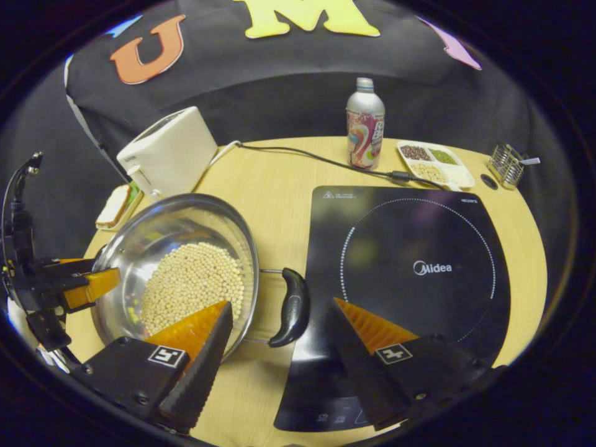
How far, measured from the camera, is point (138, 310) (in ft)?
0.654

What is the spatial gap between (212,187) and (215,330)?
0.361 metres

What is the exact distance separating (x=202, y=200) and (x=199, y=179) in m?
0.234

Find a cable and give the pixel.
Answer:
[330,161]

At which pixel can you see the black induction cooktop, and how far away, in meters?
(410, 273), 0.181 meters

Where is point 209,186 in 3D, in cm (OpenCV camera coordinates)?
(-18.6, -9.1, 39.3)

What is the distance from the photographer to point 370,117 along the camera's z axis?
0.856ft

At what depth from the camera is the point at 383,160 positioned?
1.217 ft

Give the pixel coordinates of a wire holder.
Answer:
(507, 164)

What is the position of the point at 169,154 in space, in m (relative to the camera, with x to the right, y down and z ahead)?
(-0.230, -0.146, 0.294)

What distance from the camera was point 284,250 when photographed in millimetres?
273

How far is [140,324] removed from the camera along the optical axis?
184 mm

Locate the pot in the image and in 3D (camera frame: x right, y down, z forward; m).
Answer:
[167,226], at (-0.189, 0.005, 0.251)

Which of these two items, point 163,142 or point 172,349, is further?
point 163,142

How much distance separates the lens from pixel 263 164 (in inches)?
16.35

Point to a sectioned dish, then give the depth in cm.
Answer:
[432, 162], 33.3 cm

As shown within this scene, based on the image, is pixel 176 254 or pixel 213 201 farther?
pixel 176 254

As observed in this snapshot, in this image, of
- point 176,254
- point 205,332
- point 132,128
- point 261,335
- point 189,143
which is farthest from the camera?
point 132,128

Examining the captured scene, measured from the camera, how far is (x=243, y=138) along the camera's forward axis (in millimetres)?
562

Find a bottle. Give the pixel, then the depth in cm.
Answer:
(365, 124), 27.5 cm

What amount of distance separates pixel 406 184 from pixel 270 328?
341 mm

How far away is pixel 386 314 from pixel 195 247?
0.255 meters

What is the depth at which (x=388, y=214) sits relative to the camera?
23.2cm
